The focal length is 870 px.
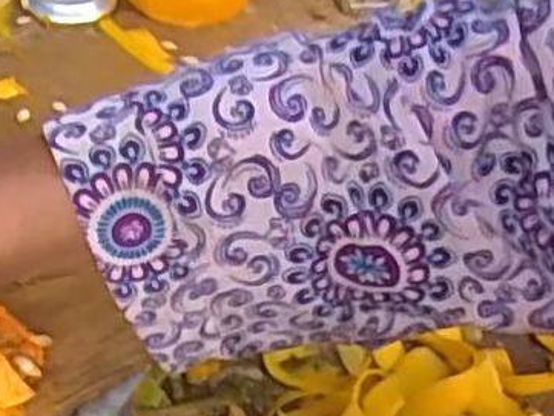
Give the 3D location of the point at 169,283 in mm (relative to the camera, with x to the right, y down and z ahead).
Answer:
(-34, 23, 267)

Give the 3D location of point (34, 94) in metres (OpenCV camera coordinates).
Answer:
(-0.143, -0.068, 0.500)

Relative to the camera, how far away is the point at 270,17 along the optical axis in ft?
2.000

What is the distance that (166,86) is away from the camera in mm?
264

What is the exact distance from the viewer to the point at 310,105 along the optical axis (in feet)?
0.856

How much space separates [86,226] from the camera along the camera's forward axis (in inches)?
9.68

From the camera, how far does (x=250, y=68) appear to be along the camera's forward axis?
26.3 cm

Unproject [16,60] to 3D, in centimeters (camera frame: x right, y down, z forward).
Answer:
(-16.0, -9.2, 51.9)

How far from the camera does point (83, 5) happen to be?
0.566 m

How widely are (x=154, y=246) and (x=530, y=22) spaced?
0.397 ft

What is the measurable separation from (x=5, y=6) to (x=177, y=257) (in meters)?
0.359

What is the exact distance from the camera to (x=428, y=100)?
10.41 inches

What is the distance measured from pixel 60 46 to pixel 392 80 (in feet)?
1.120

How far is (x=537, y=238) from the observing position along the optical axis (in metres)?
0.290

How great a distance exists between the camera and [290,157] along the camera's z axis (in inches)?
10.09

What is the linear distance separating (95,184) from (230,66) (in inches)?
2.16
